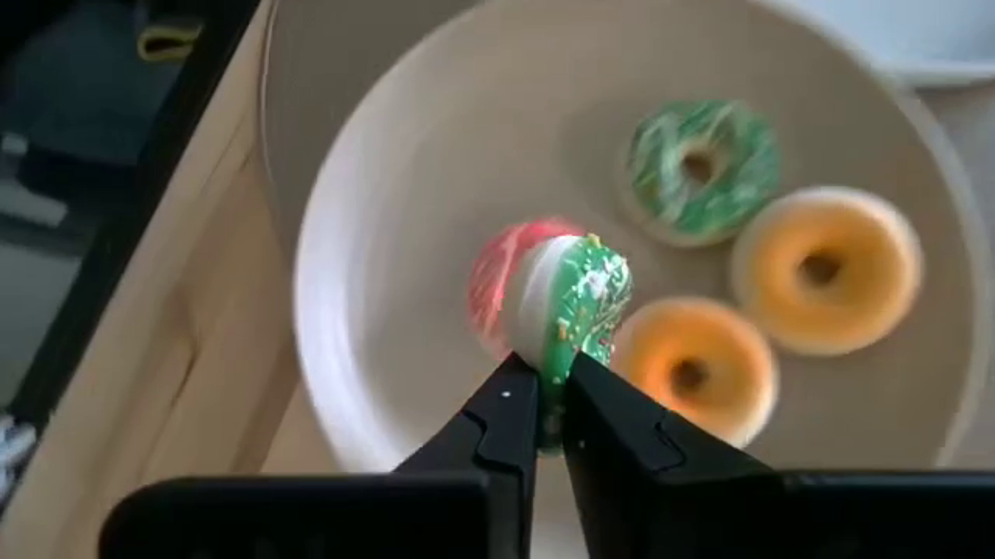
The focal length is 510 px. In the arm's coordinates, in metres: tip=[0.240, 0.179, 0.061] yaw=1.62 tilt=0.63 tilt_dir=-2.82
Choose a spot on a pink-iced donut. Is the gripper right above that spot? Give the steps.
Pink-iced donut: at (523, 235)
Spot straight below the gripper: (573, 378)
Error right in the image ≈ -0.015 m
Error up in the image ≈ 0.046 m
Image right, in the arm's axes = (cos(yaw), sin(yaw)) = (cos(1.62), sin(1.62)) = (-0.049, 0.999)
Image up, in the arm's axes = (-sin(yaw), cos(yaw)) = (-0.999, -0.049)
Move = error right * image right + error up * image up = -0.015 * (-0.049, 0.999) + 0.046 * (-0.999, -0.049) = (-0.045, -0.017) m
Goal = tip + move = (0.240, 0.179) + (-0.045, -0.017) = (0.195, 0.162) m
Length of the move = sqrt((-0.045)^2 + (-0.017)^2) = 0.048 m
Lined up (within 0.02 m)? 0.048 >= 0.02, so no
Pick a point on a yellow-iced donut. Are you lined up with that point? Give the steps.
Yellow-iced donut: at (827, 253)
Spot straight below the gripper: (573, 378)
Error right in the image ≈ 0.075 m
Error up in the image ≈ 0.034 m
Image right, in the arm's axes = (cos(yaw), sin(yaw)) = (cos(1.62), sin(1.62)) = (-0.049, 0.999)
Image up, in the arm's axes = (-sin(yaw), cos(yaw)) = (-0.999, -0.049)
Move = error right * image right + error up * image up = 0.075 * (-0.049, 0.999) + 0.034 * (-0.999, -0.049) = (-0.038, 0.073) m
Goal = tip + move = (0.240, 0.179) + (-0.038, 0.073) = (0.202, 0.252) m
Length of the move = sqrt((-0.038)^2 + 0.073^2) = 0.082 m
Lined up (within 0.02 m)? 0.082 >= 0.02, so no
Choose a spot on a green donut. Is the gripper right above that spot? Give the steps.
Green donut: at (703, 149)
Spot straight below the gripper: (573, 378)
Error right in the image ≈ 0.045 m
Error up in the image ≈ 0.071 m
Image right, in the arm's axes = (cos(yaw), sin(yaw)) = (cos(1.62), sin(1.62)) = (-0.049, 0.999)
Image up, in the arm's axes = (-sin(yaw), cos(yaw)) = (-0.999, -0.049)
Move = error right * image right + error up * image up = 0.045 * (-0.049, 0.999) + 0.071 * (-0.999, -0.049) = (-0.073, 0.041) m
Goal = tip + move = (0.240, 0.179) + (-0.073, 0.041) = (0.167, 0.220) m
Length of the move = sqrt((-0.073)^2 + 0.041^2) = 0.084 m
Lined up (within 0.02 m)? 0.084 >= 0.02, so no
